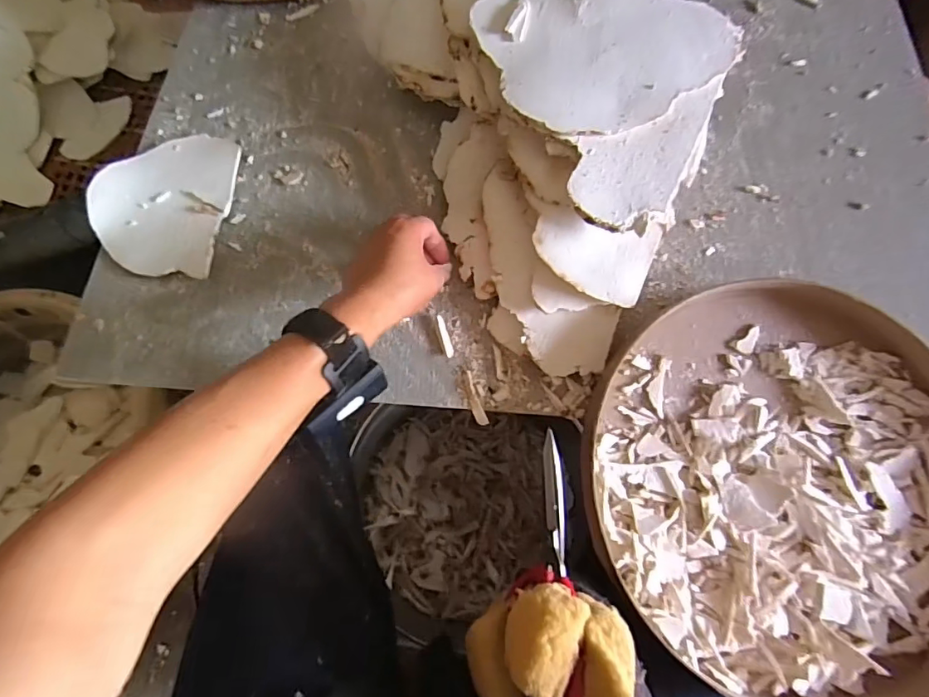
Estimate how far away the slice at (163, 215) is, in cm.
49.4
